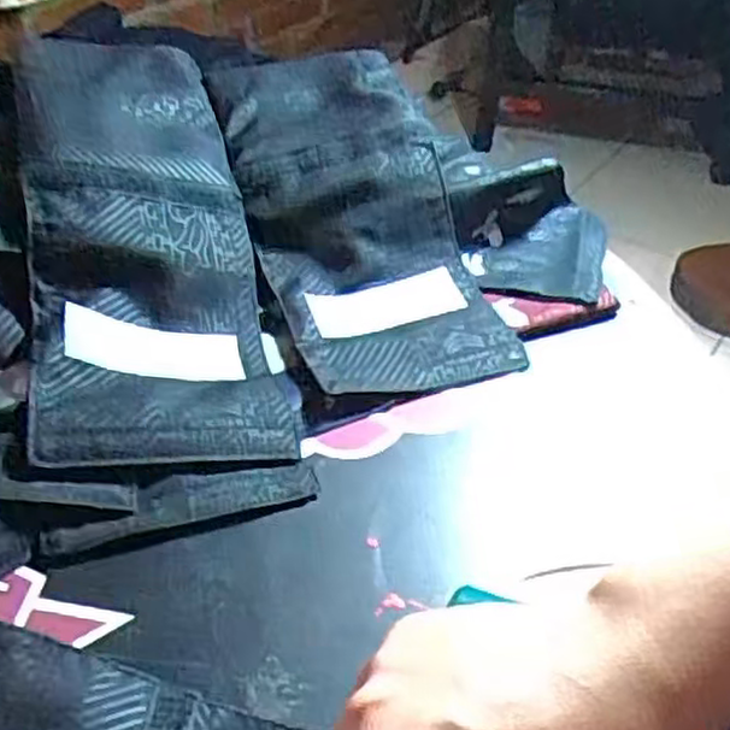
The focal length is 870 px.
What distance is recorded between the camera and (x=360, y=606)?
422 mm

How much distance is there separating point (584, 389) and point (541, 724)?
1237 mm

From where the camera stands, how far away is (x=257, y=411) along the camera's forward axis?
0.487 m

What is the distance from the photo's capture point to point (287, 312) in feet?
1.846

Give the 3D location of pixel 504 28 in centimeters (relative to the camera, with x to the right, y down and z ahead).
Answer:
(31.1, -75.2, 192.9)

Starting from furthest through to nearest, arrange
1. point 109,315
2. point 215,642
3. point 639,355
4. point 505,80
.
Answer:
point 505,80 → point 639,355 → point 109,315 → point 215,642

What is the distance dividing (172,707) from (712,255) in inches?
54.94

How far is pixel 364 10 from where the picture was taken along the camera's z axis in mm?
2182

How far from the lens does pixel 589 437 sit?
1471 mm

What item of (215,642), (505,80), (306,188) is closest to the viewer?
(215,642)

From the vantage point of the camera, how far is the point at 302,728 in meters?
0.376

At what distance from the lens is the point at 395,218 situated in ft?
1.946

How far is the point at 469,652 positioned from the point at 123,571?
210 millimetres

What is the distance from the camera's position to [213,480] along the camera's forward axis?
0.459 m

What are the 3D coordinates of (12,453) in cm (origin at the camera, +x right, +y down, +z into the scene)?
(-17.7, 4.5, 43.4)

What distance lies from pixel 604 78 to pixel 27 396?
1580 mm

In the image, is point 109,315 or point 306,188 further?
point 306,188

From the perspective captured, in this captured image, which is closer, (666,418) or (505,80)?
(666,418)

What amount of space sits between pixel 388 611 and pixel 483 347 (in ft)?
0.639

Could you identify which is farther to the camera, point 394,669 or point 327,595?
point 327,595

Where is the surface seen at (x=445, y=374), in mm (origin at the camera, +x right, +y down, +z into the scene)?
(49, 5, 537)

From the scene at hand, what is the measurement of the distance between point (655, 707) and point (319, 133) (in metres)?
0.451

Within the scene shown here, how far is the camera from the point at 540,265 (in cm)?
62.4
